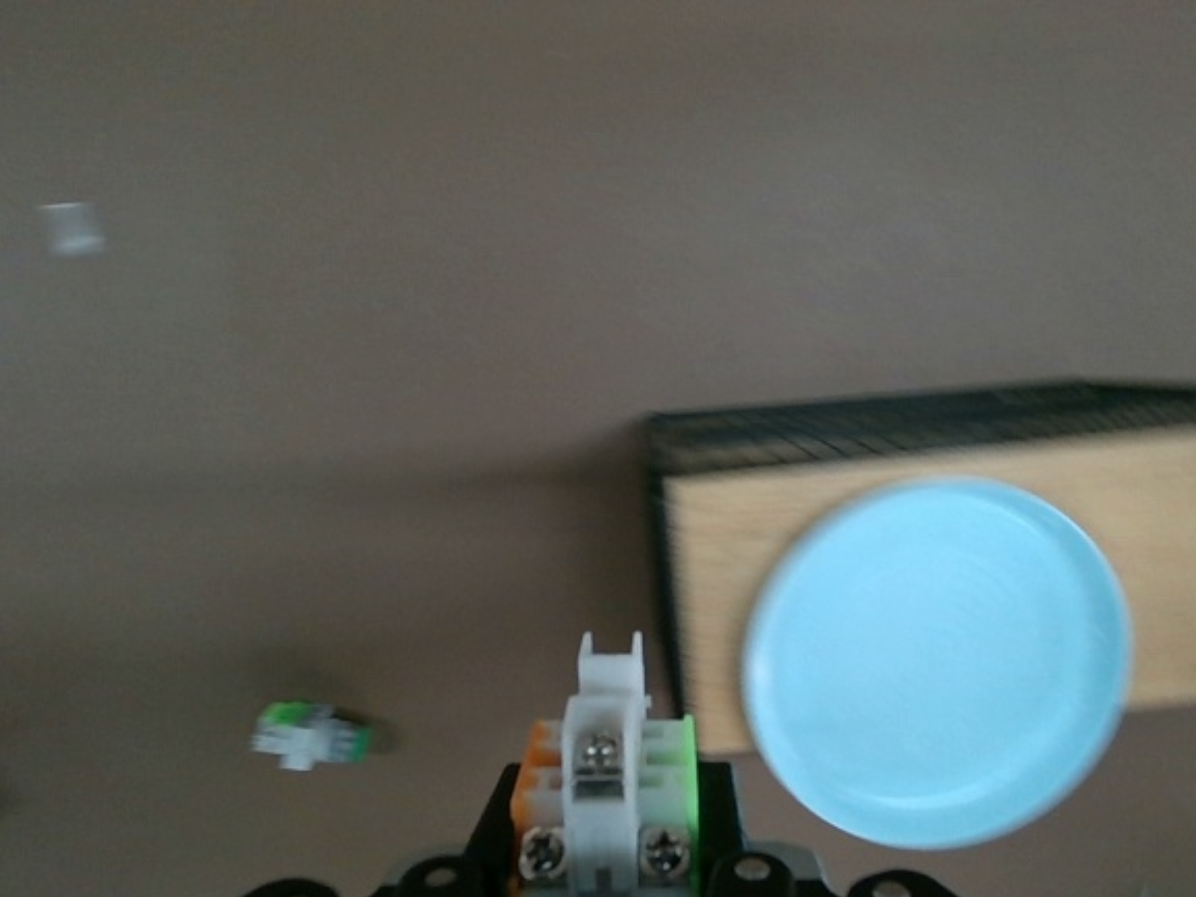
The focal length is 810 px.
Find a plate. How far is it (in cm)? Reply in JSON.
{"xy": [942, 643], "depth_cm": 39.2}
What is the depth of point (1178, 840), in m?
0.606
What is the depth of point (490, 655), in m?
0.547
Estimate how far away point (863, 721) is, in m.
0.397
